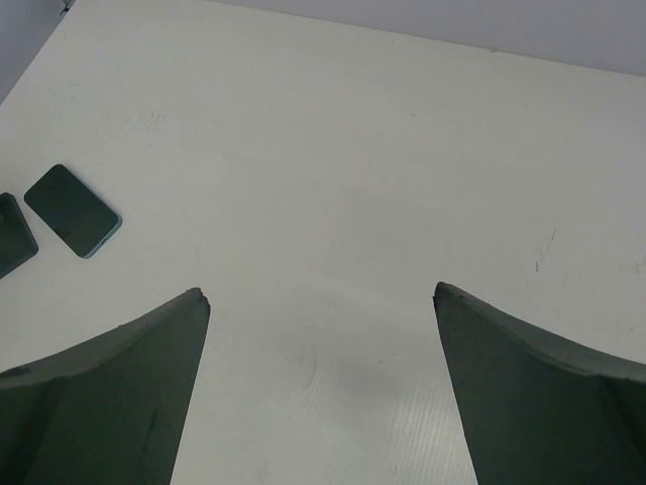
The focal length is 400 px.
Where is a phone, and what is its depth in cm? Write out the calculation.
Location: (59, 197)
Edges: (53, 229), (91, 192)
Apparent size = sqrt((91 - 53)^2 + (229 - 192)^2) = 53 px
Physical size ≈ 6.9 cm
Distance = focal length * physical size / apparent size = 400 * 6.9 / 53 = 52.1 cm
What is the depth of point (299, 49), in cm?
57.6
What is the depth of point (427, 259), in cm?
44.6
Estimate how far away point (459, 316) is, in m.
0.123
